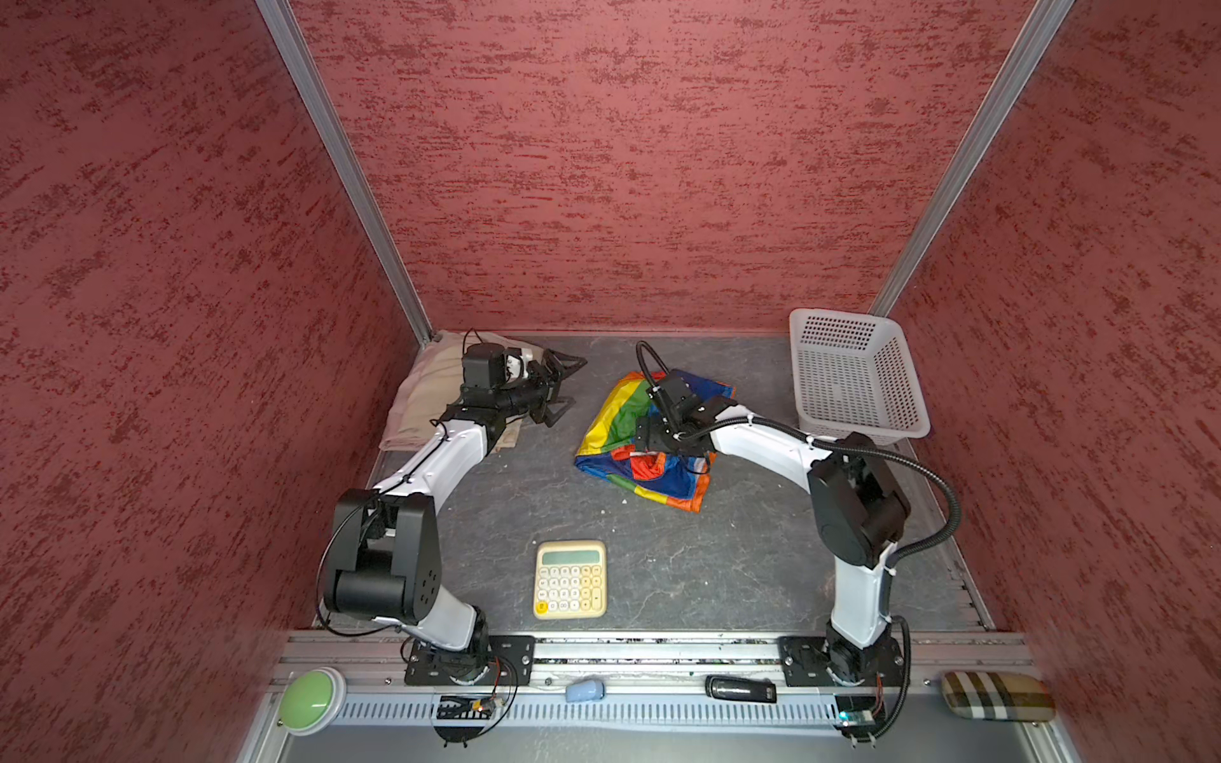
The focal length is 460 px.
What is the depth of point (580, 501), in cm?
93.9
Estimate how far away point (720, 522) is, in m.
0.92
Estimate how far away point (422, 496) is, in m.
0.47
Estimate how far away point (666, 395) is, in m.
0.76
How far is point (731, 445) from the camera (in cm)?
66.0
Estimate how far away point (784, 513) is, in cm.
92.9
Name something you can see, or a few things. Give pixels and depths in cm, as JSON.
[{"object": "yellow calculator", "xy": [570, 577], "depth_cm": 82.2}]
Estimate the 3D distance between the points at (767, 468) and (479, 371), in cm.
43.8
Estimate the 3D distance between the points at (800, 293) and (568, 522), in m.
0.81
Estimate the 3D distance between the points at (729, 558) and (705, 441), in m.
0.30
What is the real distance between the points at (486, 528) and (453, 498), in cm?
9.9
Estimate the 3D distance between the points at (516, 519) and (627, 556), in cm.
23.3
